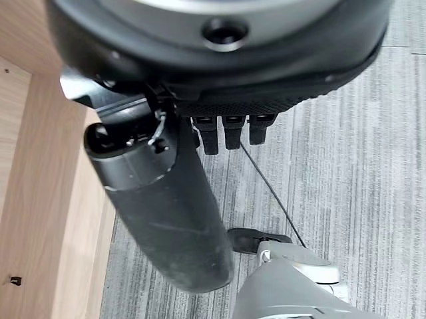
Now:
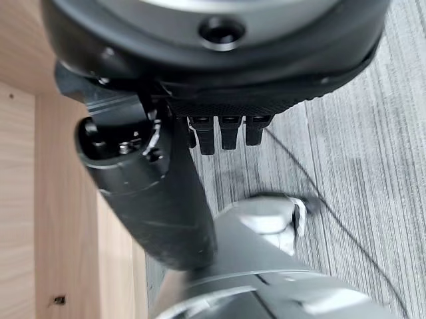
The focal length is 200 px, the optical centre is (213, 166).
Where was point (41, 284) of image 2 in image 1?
[1, 261]
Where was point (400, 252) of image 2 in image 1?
hidden
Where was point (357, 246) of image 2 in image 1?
hidden
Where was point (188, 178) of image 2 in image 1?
on the gripper
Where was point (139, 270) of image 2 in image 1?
[99, 268]
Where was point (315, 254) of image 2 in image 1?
hidden
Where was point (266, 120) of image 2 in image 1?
on the gripper
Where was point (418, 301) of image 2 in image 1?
out of view
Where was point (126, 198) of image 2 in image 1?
on the gripper
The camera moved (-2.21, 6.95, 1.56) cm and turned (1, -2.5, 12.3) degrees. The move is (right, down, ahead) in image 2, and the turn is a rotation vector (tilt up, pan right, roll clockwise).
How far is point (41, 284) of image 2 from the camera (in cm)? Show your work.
Same point in image 1: (1, 261)
Lens distortion: too large to triangulate
Depth by eye ≈ 58.9 cm
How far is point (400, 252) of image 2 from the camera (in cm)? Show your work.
Same point in image 1: hidden, so can't triangulate
Depth by eye ≈ 46.4 cm
